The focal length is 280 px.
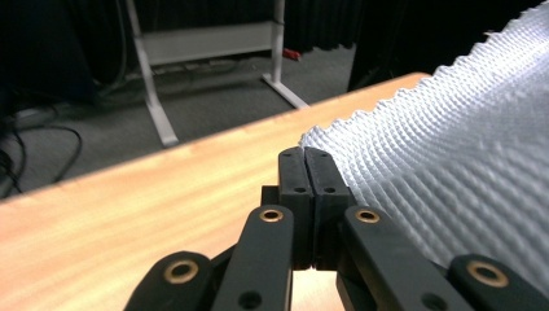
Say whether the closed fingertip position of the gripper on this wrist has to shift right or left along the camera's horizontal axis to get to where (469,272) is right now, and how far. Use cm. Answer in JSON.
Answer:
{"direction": "right", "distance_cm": 2.8}

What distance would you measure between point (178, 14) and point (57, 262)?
1.716 m

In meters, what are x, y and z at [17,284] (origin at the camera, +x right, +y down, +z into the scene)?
(-0.193, 0.096, 0.210)

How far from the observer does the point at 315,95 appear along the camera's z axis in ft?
5.847

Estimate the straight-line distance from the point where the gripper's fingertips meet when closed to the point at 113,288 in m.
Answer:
0.189

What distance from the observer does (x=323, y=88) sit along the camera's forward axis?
1.858 m

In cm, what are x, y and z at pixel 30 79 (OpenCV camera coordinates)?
(-115.4, -36.0, 131.7)

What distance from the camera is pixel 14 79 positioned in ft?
4.453

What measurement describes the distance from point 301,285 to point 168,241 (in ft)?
0.387

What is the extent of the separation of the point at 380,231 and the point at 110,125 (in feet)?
5.188

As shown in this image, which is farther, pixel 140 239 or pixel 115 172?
pixel 115 172

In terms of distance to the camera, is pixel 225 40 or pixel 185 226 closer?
pixel 185 226

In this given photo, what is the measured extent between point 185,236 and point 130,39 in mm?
1624

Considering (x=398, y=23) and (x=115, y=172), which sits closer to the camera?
(x=115, y=172)

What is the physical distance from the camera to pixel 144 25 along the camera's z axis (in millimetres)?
1478

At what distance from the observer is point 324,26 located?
2.182 m

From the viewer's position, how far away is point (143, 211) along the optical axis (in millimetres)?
265

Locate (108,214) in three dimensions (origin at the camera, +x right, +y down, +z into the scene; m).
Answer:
(-0.155, 0.055, 0.260)

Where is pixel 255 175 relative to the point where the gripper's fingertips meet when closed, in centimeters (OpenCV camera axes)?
(-3.1, 1.4, 19.6)

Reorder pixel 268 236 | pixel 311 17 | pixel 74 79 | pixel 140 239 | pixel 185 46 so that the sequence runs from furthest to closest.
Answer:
pixel 311 17 > pixel 185 46 > pixel 74 79 > pixel 140 239 > pixel 268 236

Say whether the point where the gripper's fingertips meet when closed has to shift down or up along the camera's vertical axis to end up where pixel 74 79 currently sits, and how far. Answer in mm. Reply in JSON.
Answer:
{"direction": "up", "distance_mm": 336}

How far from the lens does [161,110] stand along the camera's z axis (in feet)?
4.718

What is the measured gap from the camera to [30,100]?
1.449m

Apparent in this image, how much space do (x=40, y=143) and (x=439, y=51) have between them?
71.85 inches

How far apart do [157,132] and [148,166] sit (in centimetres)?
115.1

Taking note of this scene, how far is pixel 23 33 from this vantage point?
3.753 feet

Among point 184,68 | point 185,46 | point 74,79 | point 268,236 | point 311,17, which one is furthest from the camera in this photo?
point 311,17
